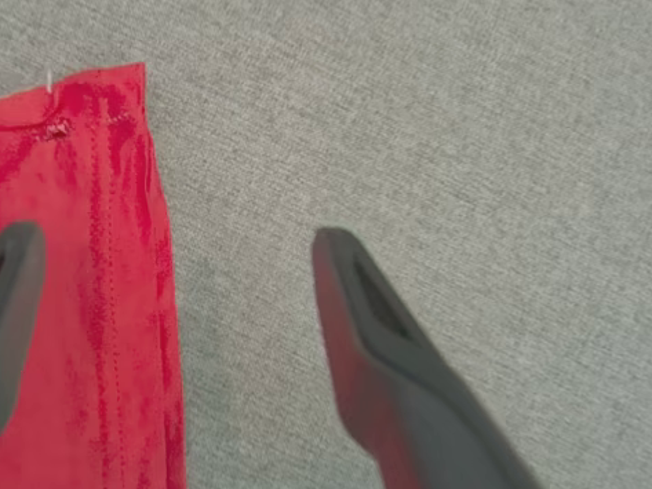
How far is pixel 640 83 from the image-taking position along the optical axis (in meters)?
0.26

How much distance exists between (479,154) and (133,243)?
11.4 cm

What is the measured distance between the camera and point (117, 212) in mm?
187

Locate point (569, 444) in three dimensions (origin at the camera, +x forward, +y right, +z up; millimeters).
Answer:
(238, 72, -60)

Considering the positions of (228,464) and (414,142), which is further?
(414,142)

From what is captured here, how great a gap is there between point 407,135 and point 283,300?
2.59 inches

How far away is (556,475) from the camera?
0.775ft

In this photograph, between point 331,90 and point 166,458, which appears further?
point 331,90

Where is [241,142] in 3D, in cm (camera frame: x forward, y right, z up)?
(20.7, -2.5, 3.1)

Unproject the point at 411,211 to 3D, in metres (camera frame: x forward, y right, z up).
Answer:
(0.224, 0.025, 0.011)

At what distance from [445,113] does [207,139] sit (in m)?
0.08

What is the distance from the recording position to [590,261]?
244 millimetres

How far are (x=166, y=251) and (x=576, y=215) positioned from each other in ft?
0.44

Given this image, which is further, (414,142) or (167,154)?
(414,142)

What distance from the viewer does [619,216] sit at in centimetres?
24.9

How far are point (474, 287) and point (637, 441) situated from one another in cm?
7.1

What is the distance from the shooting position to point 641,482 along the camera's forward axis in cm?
24.6

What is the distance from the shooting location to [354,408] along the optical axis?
93 mm

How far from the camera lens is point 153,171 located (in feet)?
0.64

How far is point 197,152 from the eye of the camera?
20.2 cm

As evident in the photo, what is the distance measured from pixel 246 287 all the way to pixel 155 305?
0.093 feet
